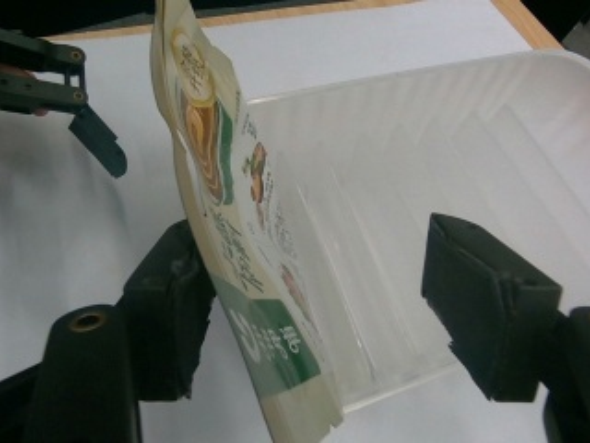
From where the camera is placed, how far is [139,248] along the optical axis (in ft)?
0.830

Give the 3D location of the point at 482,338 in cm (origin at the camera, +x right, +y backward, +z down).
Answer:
(3.6, -7.8, 2.3)

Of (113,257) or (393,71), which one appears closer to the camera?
(113,257)

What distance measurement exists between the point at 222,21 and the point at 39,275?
267 mm

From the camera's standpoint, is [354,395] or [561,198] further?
[561,198]

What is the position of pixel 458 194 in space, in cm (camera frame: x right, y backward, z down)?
(10.6, -26.3, -1.7)

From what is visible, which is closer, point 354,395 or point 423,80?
point 354,395

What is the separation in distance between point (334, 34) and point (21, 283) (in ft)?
1.053

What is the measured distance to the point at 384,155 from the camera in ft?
0.866

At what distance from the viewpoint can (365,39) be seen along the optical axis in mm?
371

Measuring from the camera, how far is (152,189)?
0.274 meters

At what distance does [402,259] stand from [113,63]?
0.912 feet

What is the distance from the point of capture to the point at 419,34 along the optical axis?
0.383 m

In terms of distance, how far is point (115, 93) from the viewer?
313mm

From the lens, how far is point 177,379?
72 millimetres

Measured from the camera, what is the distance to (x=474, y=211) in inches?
10.09

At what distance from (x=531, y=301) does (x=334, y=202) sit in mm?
208

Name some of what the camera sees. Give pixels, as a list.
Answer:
- clear plastic tray (485,146)
- printed food pouch (242,229)
